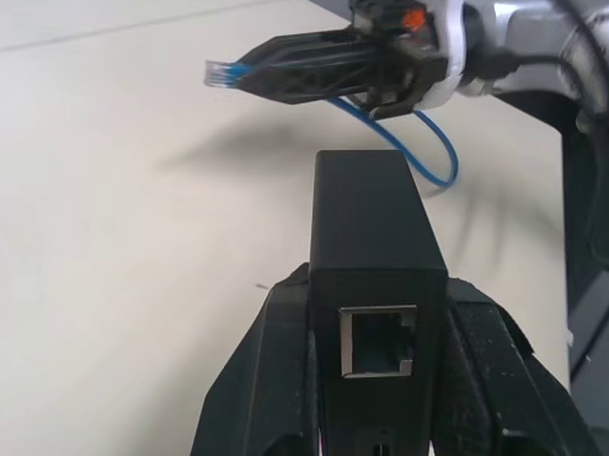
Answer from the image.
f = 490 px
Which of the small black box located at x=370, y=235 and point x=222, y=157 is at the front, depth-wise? The small black box located at x=370, y=235
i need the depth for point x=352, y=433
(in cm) Approximately 8.0 centimetres
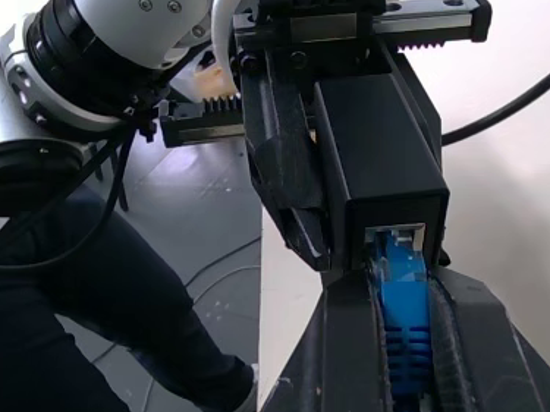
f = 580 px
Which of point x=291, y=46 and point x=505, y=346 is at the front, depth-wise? Point x=505, y=346
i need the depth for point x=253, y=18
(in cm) Approximately 16.1 centimetres
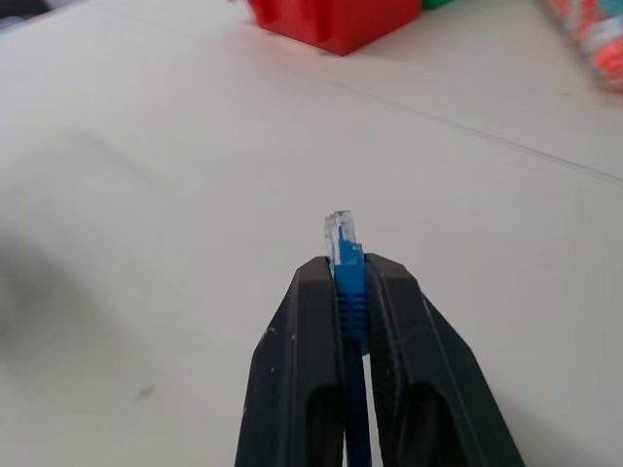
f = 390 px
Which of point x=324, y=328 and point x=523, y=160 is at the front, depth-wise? Point x=324, y=328
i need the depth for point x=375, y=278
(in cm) Approximately 7.9 centimetres
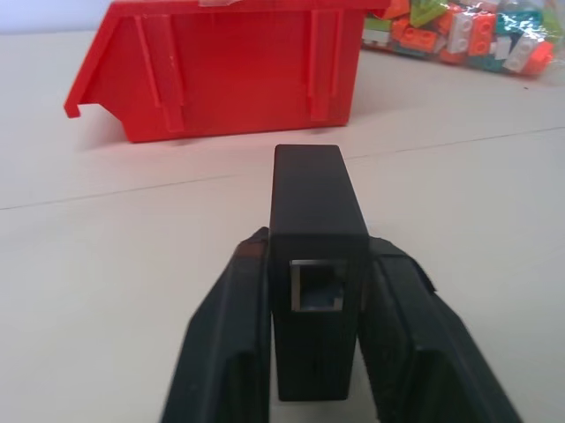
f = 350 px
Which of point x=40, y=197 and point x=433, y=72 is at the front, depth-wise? Point x=40, y=197
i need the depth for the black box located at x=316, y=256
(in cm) Approximately 7.2 centimetres
